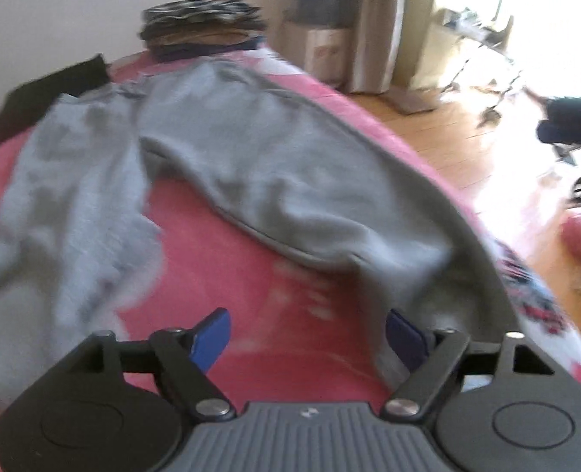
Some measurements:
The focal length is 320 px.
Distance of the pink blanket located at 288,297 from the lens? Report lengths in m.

0.267 meters

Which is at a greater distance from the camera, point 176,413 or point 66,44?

point 66,44

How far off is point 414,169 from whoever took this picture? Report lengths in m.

0.349 meters

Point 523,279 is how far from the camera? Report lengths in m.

0.281 meters

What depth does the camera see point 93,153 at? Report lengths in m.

0.369 meters

